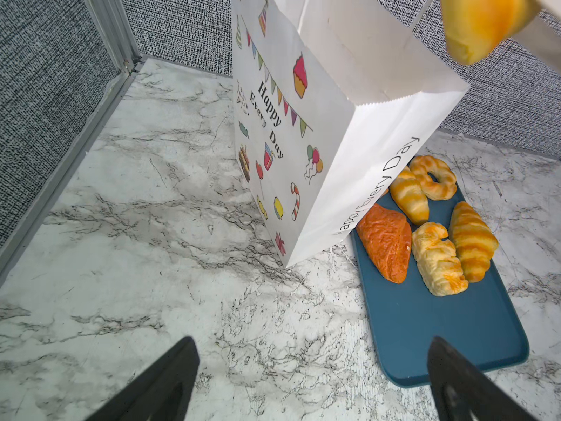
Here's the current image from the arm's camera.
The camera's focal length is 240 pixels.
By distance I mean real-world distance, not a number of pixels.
As the crow flies, pixel (448, 97) to pixel (47, 90) is 22.1 inches.
The range from the camera to pixel (505, 65) is 18.3 inches.
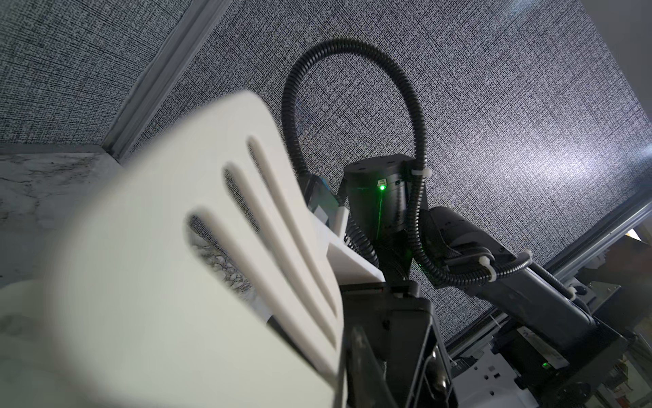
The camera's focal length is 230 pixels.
As the crow flies, pixel (532, 236) to pixel (352, 27) is 25.9 inches.
The range from the camera to pixel (532, 236) is 23.6 inches.
